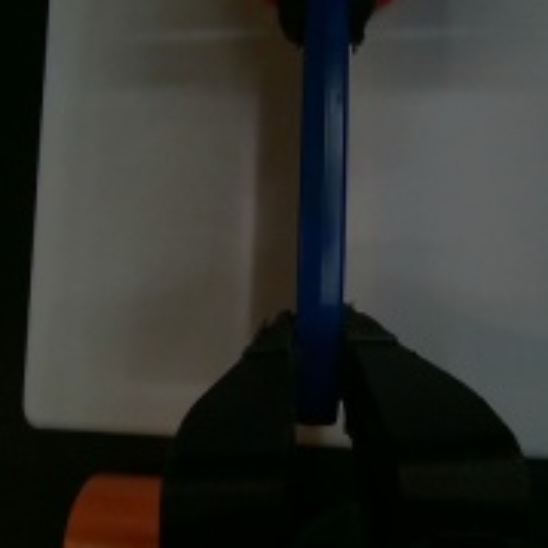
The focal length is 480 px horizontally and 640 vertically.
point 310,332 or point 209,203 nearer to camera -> Point 310,332.
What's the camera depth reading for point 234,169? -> About 20.7 centimeters.
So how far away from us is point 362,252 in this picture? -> About 19.4 centimeters.
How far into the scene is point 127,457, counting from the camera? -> About 20.2 centimeters.
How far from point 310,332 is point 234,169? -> About 10.0 centimeters.
